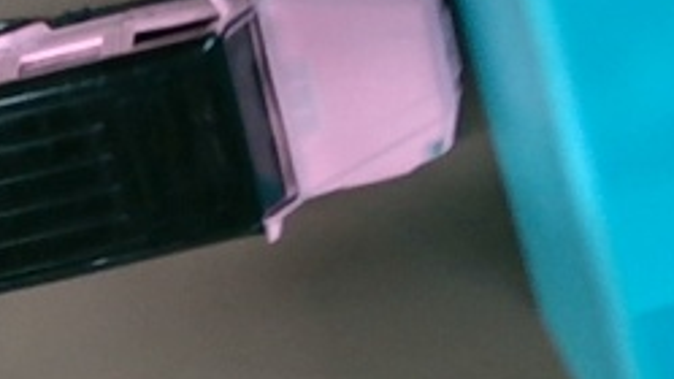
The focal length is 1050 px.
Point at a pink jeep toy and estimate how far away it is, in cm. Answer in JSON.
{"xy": [77, 142], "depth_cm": 20.2}
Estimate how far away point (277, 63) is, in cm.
21.2
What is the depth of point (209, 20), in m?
0.21
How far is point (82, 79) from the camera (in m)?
0.20
